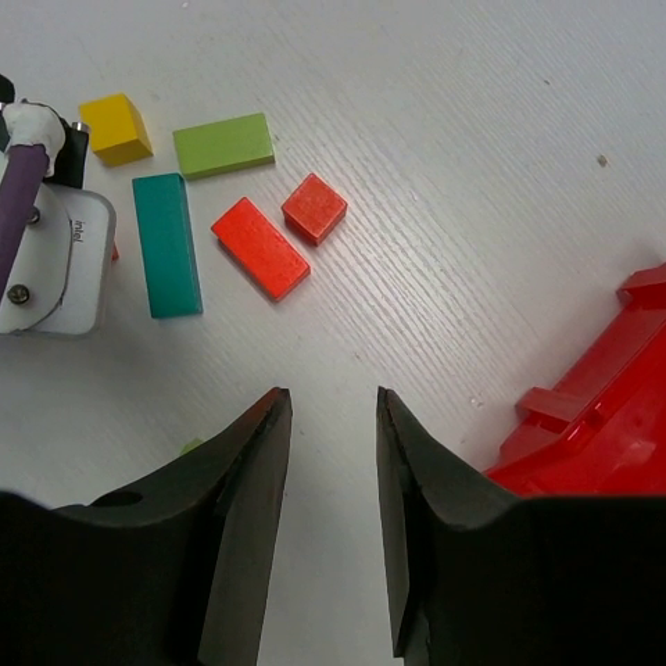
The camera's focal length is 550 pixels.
### If a hand at the photo's centre reaches for the teal bar, does it go left or right?
[1] right
[2] left
[2] left

### Would turning the camera to the left make the teal bar drift toward the edge of the frame?
[1] yes
[2] no
[2] no

### Someone told to hand over the left one of the small yellow wooden cube at pixel (120, 139) and the small red cube at pixel (314, 208), as seen in this photo, gives the small yellow wooden cube at pixel (120, 139). Was that wrong?
[1] yes
[2] no
[2] no

### Does nudging the small yellow wooden cube at pixel (120, 139) on its left side, as the camera sees it, move it farther or closer, relative to the small red cube at pixel (314, 208)?
[1] farther
[2] closer
[2] closer

